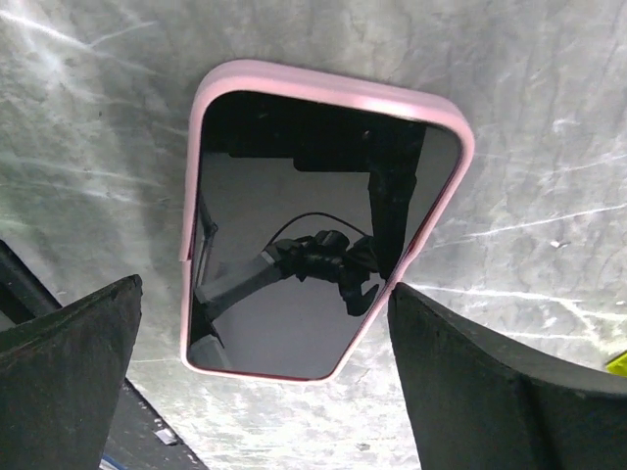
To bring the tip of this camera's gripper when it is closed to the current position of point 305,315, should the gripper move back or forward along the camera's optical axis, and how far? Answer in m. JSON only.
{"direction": "forward", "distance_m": 0.020}

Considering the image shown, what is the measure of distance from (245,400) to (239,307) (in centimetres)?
11.5

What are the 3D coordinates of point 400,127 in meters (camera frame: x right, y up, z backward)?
(0.022, 0.028, -0.111)

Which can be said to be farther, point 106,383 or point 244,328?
point 244,328

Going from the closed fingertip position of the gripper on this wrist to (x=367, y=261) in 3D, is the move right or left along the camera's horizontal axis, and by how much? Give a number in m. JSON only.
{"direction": "right", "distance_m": 0.037}

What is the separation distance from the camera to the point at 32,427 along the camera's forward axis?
8.1 cm

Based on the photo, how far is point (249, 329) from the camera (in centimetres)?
17.4

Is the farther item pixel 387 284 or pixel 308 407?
pixel 308 407

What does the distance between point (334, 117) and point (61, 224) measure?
0.335 feet

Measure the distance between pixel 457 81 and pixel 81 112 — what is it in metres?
0.10

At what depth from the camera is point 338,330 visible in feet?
0.58

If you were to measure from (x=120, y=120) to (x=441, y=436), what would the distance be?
4.59 inches

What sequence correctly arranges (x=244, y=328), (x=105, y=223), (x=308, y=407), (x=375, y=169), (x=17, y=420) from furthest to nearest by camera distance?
(x=308, y=407)
(x=244, y=328)
(x=105, y=223)
(x=375, y=169)
(x=17, y=420)

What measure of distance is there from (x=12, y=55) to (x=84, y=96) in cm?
1.8

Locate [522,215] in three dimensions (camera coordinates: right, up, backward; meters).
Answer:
(0.073, 0.007, -0.154)

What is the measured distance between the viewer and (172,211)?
14.0 centimetres

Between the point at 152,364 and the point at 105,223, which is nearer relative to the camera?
the point at 105,223

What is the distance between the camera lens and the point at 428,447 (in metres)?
0.11

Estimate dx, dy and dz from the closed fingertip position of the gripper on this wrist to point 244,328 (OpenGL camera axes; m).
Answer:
(-0.011, -0.020, -0.025)

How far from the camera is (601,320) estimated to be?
20.9cm

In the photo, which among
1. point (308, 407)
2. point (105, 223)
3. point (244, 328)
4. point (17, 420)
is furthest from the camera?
point (308, 407)

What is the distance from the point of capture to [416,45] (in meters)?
0.11

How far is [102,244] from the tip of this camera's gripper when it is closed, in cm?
6.1

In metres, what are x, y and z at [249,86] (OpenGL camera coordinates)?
(-0.015, 0.035, -0.099)

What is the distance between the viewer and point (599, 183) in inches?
5.75

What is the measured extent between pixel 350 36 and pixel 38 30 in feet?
0.25

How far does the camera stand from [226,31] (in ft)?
0.33
